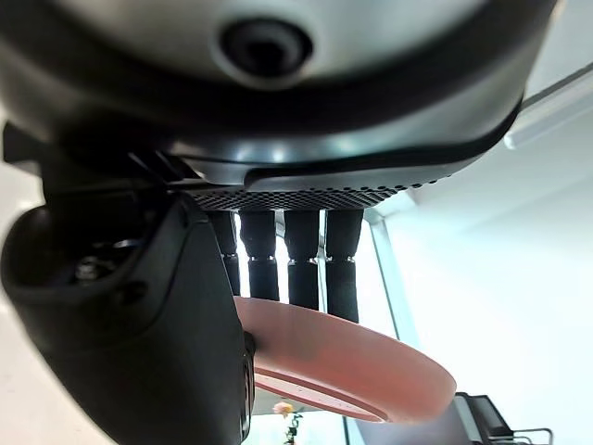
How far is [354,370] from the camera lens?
114 millimetres

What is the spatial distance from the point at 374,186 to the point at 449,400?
0.099m

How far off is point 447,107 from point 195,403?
7.7 centimetres

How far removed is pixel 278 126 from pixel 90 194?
0.106 ft

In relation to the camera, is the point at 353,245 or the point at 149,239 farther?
the point at 353,245

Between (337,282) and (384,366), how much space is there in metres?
0.043

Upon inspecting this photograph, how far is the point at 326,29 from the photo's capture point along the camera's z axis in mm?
40

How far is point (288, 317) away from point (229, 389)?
0.045 metres

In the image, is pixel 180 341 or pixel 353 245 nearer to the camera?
pixel 180 341

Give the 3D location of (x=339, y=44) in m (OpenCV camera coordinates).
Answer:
(0.006, -0.028, 0.041)

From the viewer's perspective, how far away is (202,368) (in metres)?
0.059

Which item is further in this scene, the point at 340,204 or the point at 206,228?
the point at 340,204

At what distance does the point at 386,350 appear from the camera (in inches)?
4.35

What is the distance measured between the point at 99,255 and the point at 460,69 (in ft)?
0.213

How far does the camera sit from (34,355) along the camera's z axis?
0.606 meters

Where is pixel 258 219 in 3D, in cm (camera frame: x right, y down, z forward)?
(-1.7, -0.6, 13.2)

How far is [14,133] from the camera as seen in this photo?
43mm

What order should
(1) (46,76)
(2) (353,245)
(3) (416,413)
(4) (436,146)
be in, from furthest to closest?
(2) (353,245) > (3) (416,413) > (4) (436,146) > (1) (46,76)

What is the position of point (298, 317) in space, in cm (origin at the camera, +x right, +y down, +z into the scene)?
(0.1, 3.5, 11.5)

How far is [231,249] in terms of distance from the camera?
0.439 ft

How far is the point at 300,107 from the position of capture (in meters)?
0.048

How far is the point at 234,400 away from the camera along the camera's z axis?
77 millimetres

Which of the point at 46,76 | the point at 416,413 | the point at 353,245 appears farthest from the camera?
the point at 353,245
